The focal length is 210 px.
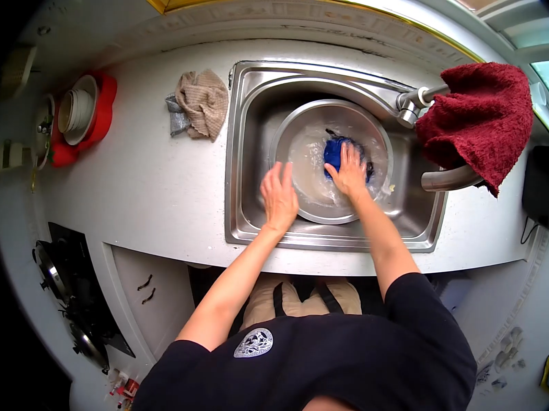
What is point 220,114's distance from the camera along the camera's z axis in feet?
1.392

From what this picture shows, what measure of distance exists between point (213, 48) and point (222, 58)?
1.61 inches

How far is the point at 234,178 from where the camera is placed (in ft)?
1.546

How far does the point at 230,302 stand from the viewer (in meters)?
0.348

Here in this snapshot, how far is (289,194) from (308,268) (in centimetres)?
19.1

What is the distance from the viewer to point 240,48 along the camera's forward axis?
1.279 ft

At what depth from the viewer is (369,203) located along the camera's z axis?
0.448m

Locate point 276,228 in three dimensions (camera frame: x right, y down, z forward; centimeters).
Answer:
(0.4, 5.0, 45.6)

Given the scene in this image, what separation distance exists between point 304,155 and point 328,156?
0.226 feet

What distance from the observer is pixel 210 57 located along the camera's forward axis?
1.303 ft

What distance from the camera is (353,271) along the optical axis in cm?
50.4

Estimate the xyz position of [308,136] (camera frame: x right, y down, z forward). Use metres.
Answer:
(0.097, -0.203, 0.595)

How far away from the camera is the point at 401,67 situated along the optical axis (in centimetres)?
36.7

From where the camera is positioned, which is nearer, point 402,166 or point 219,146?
point 219,146

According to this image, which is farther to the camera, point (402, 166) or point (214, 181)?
point (402, 166)

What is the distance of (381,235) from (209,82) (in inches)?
19.13

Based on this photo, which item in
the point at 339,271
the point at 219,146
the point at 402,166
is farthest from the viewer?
the point at 402,166

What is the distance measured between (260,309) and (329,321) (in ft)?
1.007

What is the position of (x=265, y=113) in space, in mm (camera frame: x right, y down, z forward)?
(-29, -263, 562)

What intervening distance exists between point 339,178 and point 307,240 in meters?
0.197

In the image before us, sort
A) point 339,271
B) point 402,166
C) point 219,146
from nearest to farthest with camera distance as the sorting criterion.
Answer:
point 219,146 < point 339,271 < point 402,166

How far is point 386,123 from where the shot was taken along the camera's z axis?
50.6 centimetres
